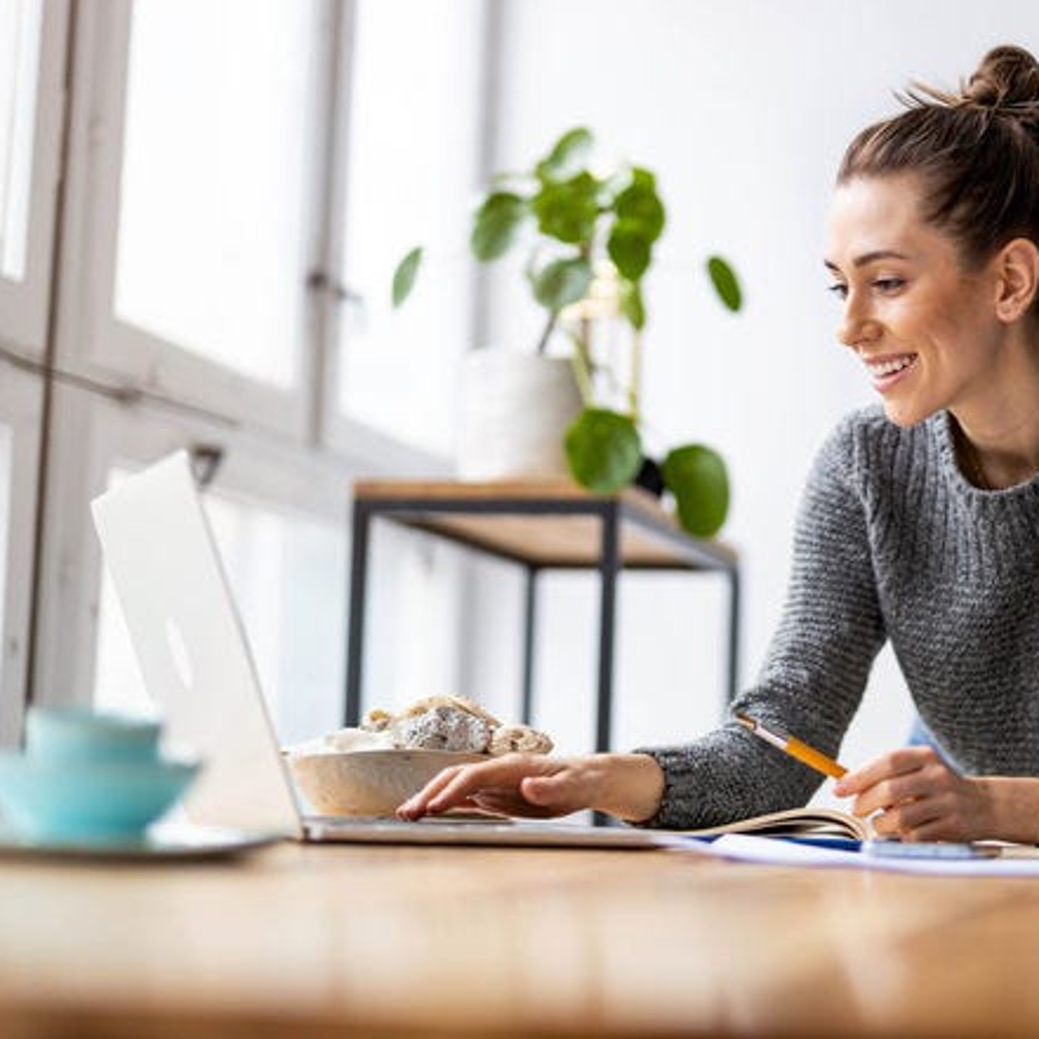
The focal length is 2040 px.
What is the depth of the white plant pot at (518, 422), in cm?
275.2
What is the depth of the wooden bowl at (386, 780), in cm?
142.1
